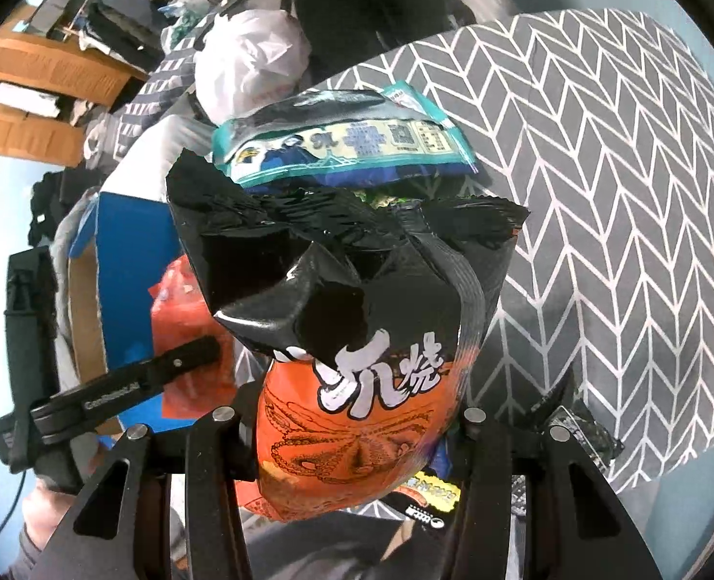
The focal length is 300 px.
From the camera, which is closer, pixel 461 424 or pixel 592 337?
pixel 461 424

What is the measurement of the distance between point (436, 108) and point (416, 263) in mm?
182

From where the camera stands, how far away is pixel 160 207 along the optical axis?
1.014 feet

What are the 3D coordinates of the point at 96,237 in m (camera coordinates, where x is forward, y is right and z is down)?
(0.220, -0.271, -0.053)

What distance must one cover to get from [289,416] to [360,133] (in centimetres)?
16.5

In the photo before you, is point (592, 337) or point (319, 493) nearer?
point (319, 493)

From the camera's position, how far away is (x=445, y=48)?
171mm

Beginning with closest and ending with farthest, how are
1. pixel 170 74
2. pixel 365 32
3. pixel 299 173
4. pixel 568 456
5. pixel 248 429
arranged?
1. pixel 568 456
2. pixel 248 429
3. pixel 299 173
4. pixel 365 32
5. pixel 170 74

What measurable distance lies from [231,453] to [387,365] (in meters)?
0.052

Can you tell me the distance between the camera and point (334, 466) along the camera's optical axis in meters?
0.071

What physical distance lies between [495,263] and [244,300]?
0.066m

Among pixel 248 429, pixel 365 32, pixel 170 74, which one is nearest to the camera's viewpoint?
pixel 248 429

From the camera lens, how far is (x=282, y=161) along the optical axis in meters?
0.151

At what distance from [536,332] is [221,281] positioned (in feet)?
0.622

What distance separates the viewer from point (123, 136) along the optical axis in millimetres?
1225

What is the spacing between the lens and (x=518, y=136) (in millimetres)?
167

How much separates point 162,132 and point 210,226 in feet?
4.054

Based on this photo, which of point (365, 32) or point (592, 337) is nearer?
point (592, 337)

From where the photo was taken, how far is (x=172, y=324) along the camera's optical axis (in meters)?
0.193

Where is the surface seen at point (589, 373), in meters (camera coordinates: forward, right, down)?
(0.153, 0.159, 0.058)

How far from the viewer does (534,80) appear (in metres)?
0.145

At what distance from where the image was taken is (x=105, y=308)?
0.221m

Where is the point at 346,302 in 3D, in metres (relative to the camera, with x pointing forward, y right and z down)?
(0.061, -0.002, 0.003)
